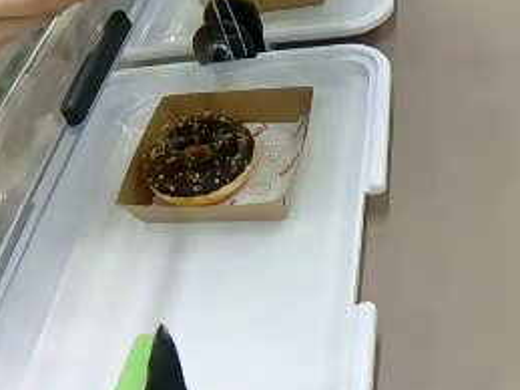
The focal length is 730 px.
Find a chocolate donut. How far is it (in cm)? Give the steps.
Position in the image: (199, 163)
Opposite edges: (145, 159), (251, 159)
Size in the image = 251 − 145 = 106 px
True size ≈ 8.9 cm
Depth = focal length × true size / size in the image = 730 × 8.9 / 106 = 61.3 cm
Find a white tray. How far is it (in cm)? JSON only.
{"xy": [262, 310], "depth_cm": 48.7}
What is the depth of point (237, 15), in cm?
66.5
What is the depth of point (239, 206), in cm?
53.3
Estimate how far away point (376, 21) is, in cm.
68.2
